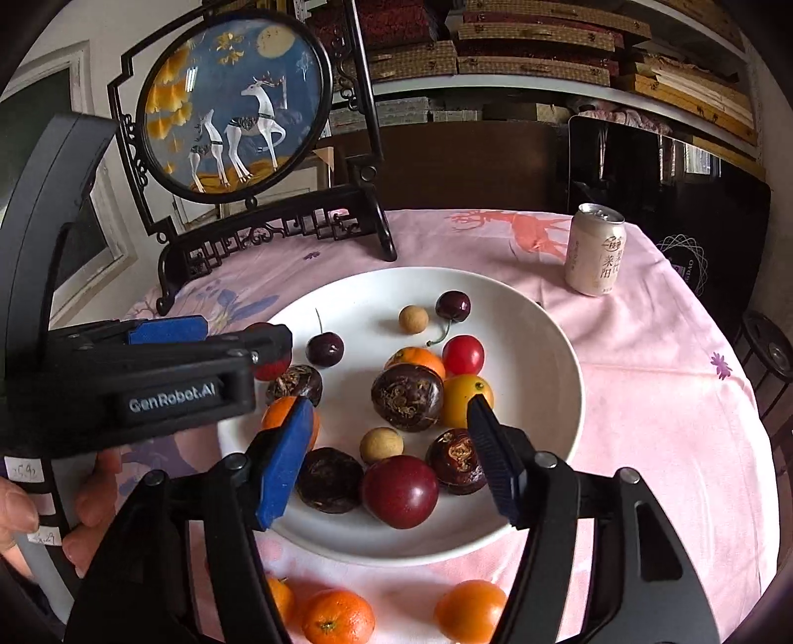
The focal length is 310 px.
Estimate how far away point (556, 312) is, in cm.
26.9
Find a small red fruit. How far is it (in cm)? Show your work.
Pixel: (464, 351)
Opposite edges: (442, 354), (484, 354)
Span in pixels = 484 - 442 = 42 px
Physical span ~ 3.0 cm
Depth = focal length * physical span / span in pixels = 310 * 3.0 / 42 = 22.1 cm
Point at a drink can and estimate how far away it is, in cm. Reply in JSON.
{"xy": [595, 244], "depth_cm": 24.7}
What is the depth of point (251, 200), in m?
0.386
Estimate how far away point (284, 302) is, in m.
0.337
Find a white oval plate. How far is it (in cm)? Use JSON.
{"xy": [533, 372], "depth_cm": 20.5}
